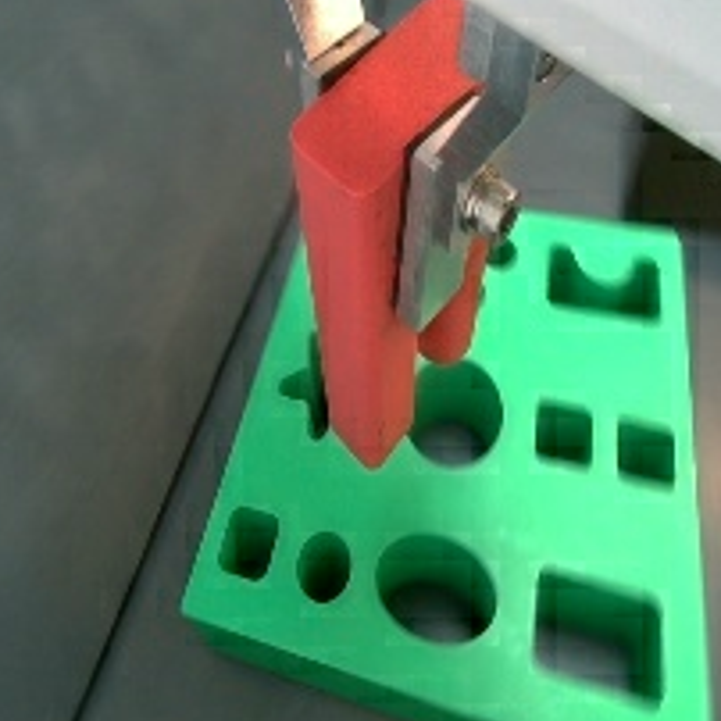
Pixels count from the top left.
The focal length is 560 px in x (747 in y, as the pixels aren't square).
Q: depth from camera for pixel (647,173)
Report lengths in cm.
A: That's 38.9 cm.
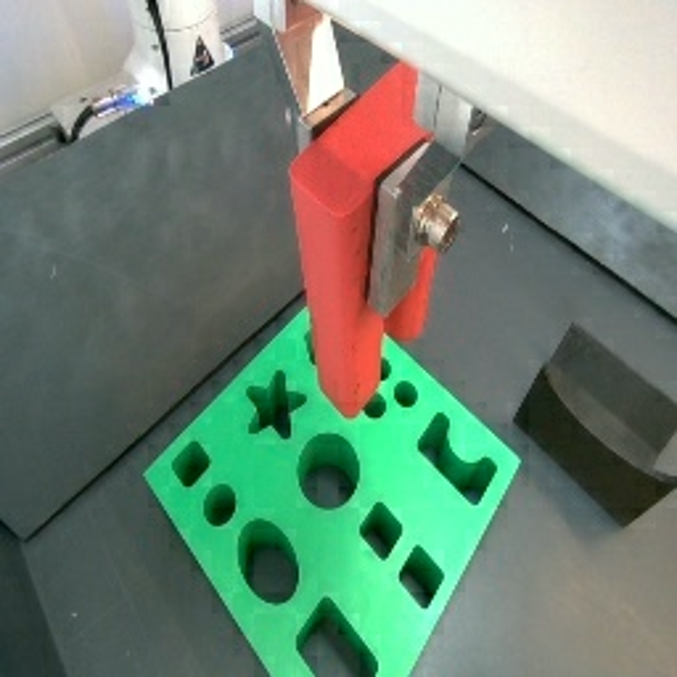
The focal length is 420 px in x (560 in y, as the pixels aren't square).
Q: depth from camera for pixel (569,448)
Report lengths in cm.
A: That's 39.0 cm.
